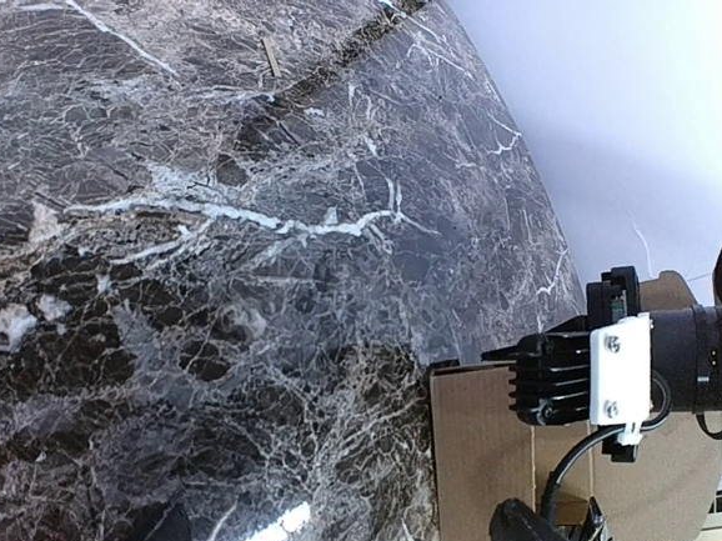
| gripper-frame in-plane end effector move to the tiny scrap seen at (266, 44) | 4.4 cm to the left, 13.6 cm up |
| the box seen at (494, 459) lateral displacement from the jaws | 7.9 cm to the right |
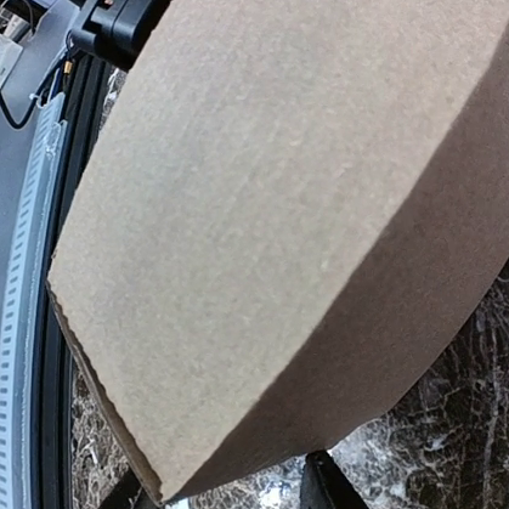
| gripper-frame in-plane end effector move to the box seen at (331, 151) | 1.1 cm to the right, 7.8 cm up |
